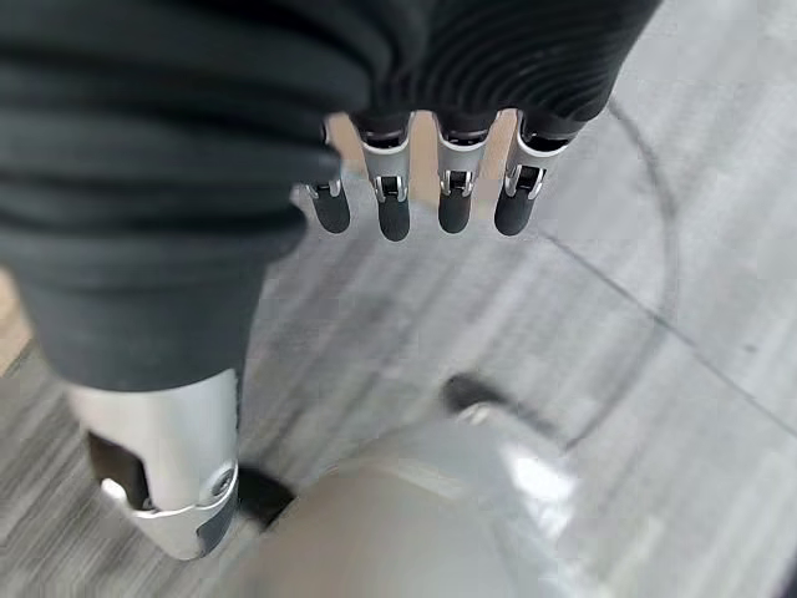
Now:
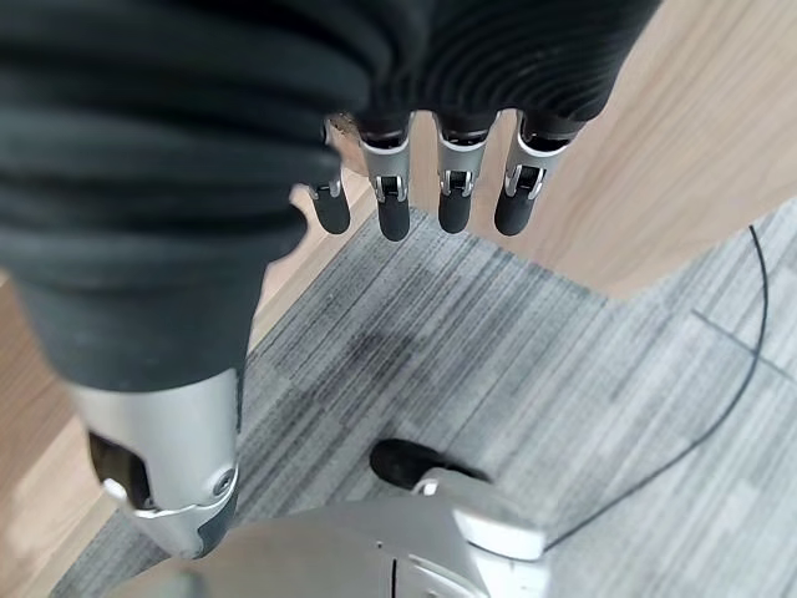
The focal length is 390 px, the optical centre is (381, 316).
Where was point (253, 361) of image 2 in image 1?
hidden
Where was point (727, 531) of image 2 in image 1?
[569, 435]
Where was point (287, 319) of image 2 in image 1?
hidden
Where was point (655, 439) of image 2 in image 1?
[511, 354]
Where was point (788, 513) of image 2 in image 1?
[626, 419]
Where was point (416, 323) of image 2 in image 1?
hidden
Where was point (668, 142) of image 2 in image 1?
hidden
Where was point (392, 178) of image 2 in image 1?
on the gripper
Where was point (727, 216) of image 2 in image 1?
hidden
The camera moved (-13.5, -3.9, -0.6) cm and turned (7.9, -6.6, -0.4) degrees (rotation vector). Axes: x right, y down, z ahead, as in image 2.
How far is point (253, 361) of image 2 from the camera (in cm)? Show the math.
Match in image 1: hidden, so can't triangulate
Depth ≈ 66.0 cm
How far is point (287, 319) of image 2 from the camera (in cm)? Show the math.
Match in image 1: hidden, so can't triangulate
Depth ≈ 67.0 cm
